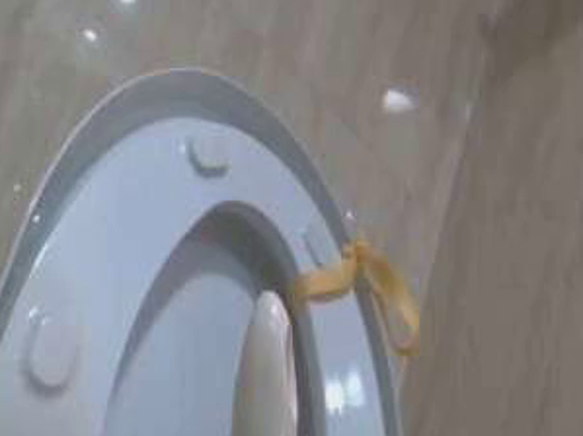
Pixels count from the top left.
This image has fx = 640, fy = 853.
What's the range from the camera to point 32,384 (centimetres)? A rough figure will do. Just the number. 39
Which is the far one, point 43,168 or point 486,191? point 486,191
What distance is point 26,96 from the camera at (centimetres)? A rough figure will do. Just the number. 75
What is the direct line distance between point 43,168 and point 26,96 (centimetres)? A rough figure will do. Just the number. 7
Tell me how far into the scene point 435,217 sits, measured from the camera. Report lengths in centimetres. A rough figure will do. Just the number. 115
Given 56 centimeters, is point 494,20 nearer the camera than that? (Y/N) N
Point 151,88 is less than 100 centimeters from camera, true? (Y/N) Y
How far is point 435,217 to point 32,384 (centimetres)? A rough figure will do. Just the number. 87
